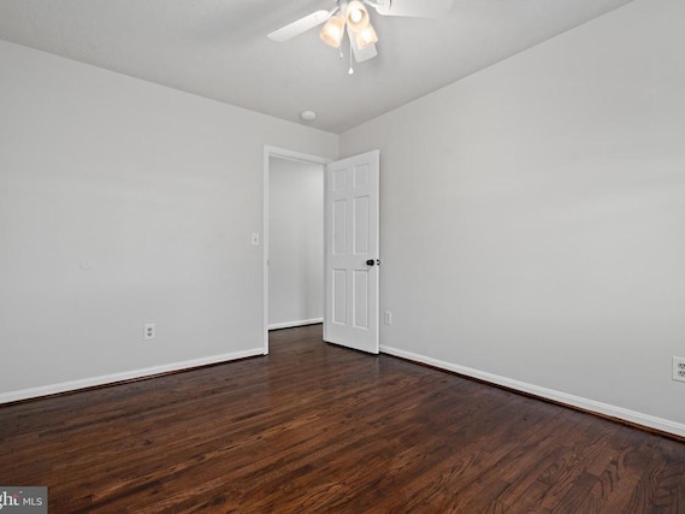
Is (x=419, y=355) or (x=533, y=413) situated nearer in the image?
(x=533, y=413)

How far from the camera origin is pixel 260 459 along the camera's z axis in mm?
1778

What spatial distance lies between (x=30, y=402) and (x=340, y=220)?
2.92 m

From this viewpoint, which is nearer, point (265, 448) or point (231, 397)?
point (265, 448)

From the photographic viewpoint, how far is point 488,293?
2.85m

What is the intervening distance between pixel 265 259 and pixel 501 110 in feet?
8.16

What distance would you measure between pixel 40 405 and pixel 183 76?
260cm

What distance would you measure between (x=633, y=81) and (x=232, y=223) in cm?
318

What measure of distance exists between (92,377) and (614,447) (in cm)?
342

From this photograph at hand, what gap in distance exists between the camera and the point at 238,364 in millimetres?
3401

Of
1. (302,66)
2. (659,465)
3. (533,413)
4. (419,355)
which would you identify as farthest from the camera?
(419,355)

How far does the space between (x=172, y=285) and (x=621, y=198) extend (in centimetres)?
335

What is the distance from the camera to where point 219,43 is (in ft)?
8.29

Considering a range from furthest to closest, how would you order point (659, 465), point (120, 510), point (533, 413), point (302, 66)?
point (302, 66) > point (533, 413) > point (659, 465) > point (120, 510)

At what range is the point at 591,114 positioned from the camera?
2.28 meters

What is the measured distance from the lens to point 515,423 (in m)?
2.16

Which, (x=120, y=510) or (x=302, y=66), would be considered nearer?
(x=120, y=510)

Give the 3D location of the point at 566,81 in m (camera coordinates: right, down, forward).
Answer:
(1.49, -1.17, 2.40)

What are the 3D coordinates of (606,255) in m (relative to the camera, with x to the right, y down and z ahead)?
(1.62, -0.01, 2.22)

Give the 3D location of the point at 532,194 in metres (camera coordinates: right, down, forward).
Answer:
(1.36, -0.45, 2.58)

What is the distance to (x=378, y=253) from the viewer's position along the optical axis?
12.2 feet

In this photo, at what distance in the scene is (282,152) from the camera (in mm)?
3858

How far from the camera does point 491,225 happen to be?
2831 millimetres
